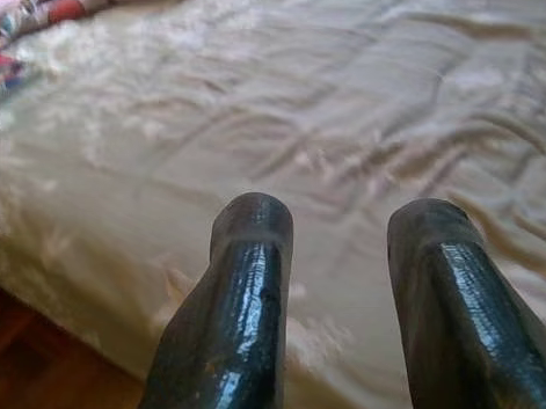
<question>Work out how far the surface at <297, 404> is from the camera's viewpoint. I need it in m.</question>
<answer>~0.409m.</answer>
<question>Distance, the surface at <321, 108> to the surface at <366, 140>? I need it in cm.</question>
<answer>~9.3cm.</answer>
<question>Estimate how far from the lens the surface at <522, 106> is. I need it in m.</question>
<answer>~0.560m.</answer>
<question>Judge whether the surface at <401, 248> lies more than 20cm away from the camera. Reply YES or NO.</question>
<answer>NO.</answer>
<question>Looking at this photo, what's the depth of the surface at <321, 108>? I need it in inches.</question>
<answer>~24.7in.</answer>
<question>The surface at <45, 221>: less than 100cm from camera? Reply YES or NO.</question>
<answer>YES.</answer>
